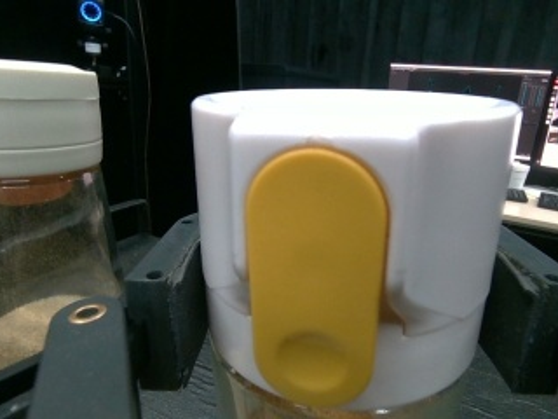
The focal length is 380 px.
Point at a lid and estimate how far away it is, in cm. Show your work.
Location: (14, 109)
Edge pixels: (16, 61), (16, 175)
Apparent size = 175 − 61 = 114 px
True size ≈ 4.2 cm
Distance = focal length × true size ÷ apparent size = 380 × 4.2 ÷ 114 = 14.0 cm
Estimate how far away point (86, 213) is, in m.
0.17
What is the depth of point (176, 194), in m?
1.47
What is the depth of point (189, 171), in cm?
143.5
